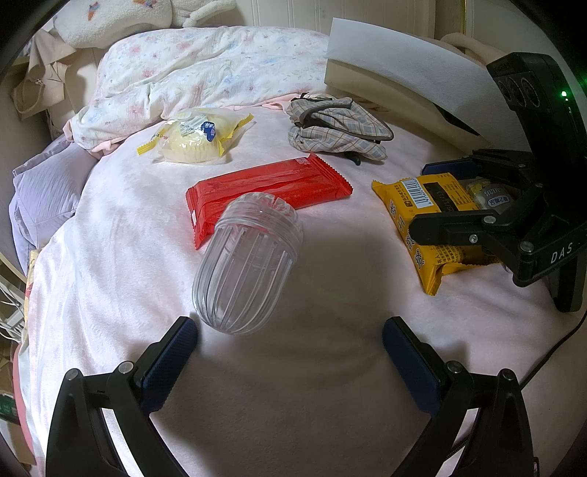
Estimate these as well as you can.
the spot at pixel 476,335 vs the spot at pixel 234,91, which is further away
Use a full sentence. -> Measured from the camera, the farther of the spot at pixel 476,335 and the spot at pixel 234,91 is the spot at pixel 234,91.
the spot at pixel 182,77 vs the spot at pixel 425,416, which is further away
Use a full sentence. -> Measured from the camera, the farther of the spot at pixel 182,77 and the spot at pixel 425,416 is the spot at pixel 182,77.
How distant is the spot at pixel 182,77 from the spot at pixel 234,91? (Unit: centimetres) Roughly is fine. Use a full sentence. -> Measured point to point, the spot at pixel 234,91 and the spot at pixel 182,77 are 9 cm apart.
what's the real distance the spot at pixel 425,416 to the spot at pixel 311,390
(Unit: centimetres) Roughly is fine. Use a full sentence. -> The 3D distance between the spot at pixel 425,416 and the spot at pixel 311,390 comes to 6 cm.
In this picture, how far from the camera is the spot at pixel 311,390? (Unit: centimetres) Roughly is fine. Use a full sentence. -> The camera is separated from the spot at pixel 311,390 by 9 cm.
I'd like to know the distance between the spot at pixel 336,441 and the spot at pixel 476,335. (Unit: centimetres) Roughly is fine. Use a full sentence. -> From the spot at pixel 336,441 to the spot at pixel 476,335 it is 9 cm.
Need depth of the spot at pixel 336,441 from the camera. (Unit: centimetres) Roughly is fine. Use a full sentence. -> In this image, the depth of the spot at pixel 336,441 is roughly 8 cm.
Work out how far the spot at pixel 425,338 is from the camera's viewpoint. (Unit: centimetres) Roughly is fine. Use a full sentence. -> The estimated depth of the spot at pixel 425,338 from the camera is 9 cm.
